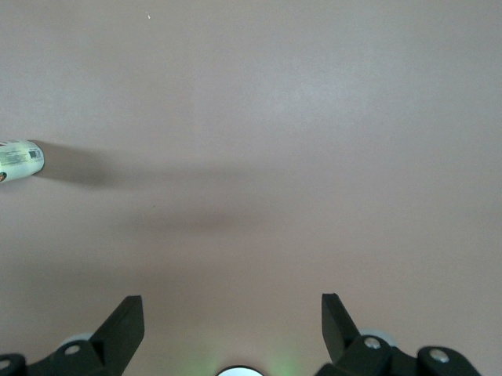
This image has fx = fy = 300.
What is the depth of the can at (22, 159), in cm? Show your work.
True span ≈ 7.2 cm
Opposite edges: (22, 140), (22, 177)
Span in pixels = 177 - 140 = 37 px
Depth = focal length × true span / span in pixels = 300 × 7.2 / 37 = 58.4 cm
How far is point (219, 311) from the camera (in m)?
0.68
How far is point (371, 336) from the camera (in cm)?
11.1
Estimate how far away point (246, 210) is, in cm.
63.2
